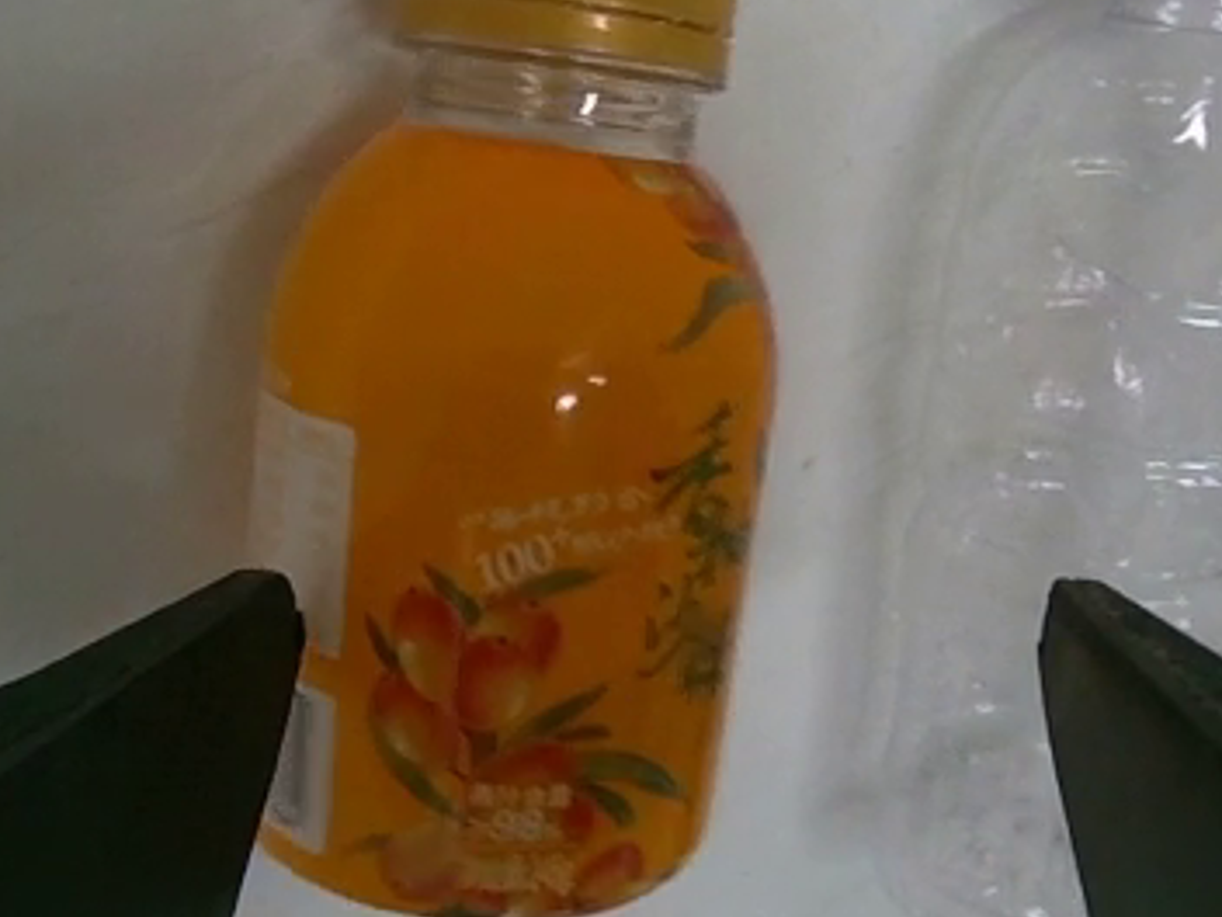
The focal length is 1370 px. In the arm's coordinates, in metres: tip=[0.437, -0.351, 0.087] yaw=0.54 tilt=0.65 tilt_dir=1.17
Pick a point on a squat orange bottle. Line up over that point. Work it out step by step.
Squat orange bottle: at (522, 547)
Where the gripper would land: (646, 589)
Offset right in the image ~ -0.013 m
Offset up in the image ~ 0.008 m
Image right, in the arm's axes = (cos(yaw), sin(yaw)) = (cos(0.54), sin(0.54)) = (0.858, 0.514)
Image up, in the arm's axes = (-sin(yaw), cos(yaw)) = (-0.514, 0.858)
Move = offset right * image right + offset up * image up = -0.013 * (0.858, 0.514) + 0.008 * (-0.514, 0.858) = (-0.015, 0.000) m
Target = tip + move = (0.437, -0.351) + (-0.015, 0.000) = (0.422, -0.351) m
Distance to move = sqrt((-0.015)**2 + 0.000**2) = 0.015 m
Lined up before moving (within 0.02 m)? 0.015 < 0.02, so yes
